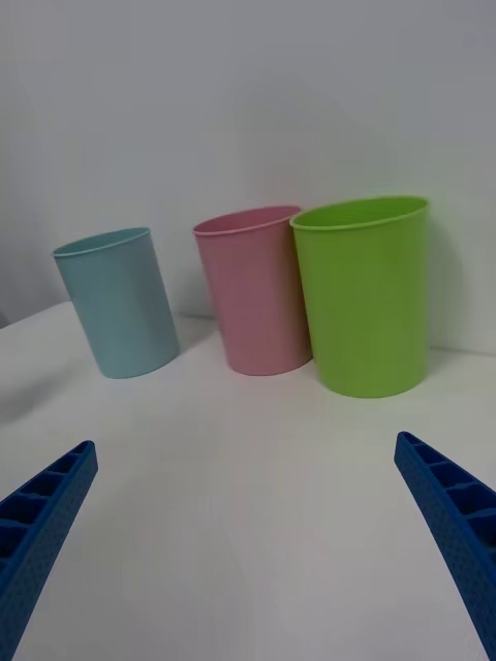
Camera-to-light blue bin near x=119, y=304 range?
24.0 inches

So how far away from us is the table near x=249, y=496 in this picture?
16.1 inches

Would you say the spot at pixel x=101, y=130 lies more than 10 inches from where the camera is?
yes

